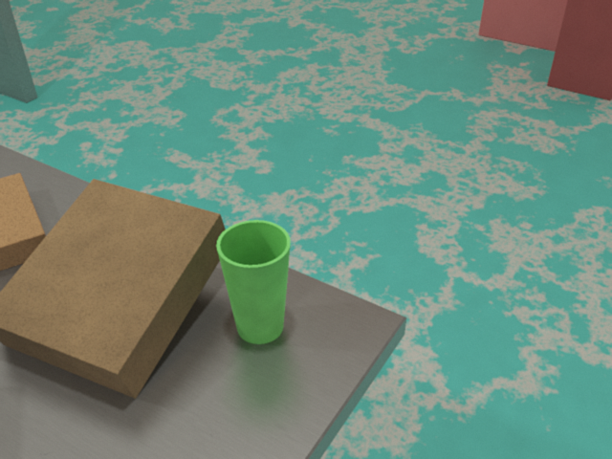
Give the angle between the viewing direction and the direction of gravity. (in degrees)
51
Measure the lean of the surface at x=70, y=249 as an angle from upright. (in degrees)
76
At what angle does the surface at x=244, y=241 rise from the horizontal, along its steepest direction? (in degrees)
85
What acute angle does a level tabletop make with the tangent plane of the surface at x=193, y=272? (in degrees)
90
